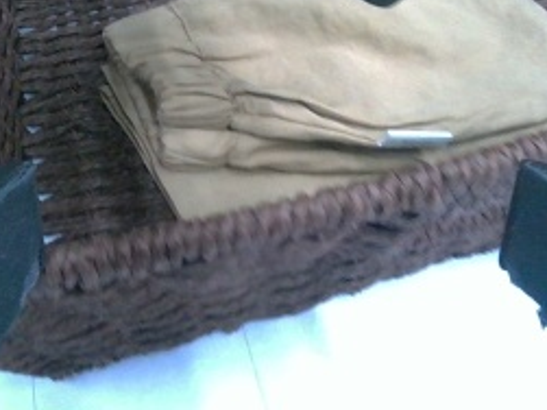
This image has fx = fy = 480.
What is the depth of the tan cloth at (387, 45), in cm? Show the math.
Actual span ~ 22.6 cm
Opposite edges: (121, 123), (534, 3)
Span in pixels = sqrt((534 - 121)**2 + (123 - 3)**2) = 430 px
Depth = focal length * actual span / span in pixels = 480 * 22.6 / 430 = 25.2 cm
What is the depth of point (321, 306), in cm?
20.5
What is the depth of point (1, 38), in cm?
26.2
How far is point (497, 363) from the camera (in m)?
0.186
